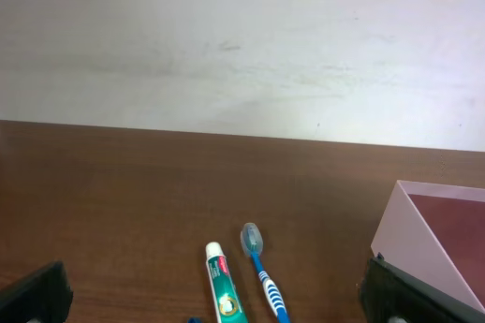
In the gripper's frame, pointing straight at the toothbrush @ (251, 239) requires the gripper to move down.
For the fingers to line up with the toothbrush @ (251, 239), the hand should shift 37 mm right.
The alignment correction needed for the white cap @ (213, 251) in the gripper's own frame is 4 mm left and 139 mm down.
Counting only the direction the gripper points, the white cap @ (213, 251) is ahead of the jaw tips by 171 mm.
